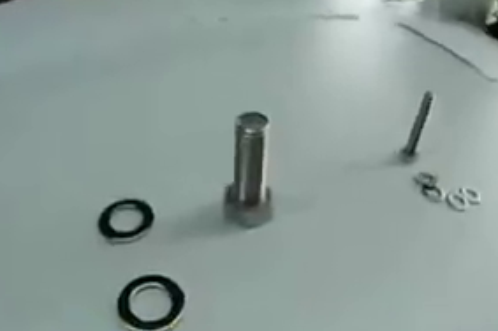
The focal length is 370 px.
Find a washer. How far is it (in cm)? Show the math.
Location: (153, 282)
Edge pixels: (118, 305), (183, 305)
Apparent size = 183 - 118 = 65 px
Physical size ≈ 3.5 cm
Distance = focal length · physical size / apparent size = 370 · 3.5 / 65 = 19.9 cm
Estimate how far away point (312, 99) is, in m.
0.343
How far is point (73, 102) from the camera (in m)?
0.343
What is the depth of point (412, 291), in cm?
19.7
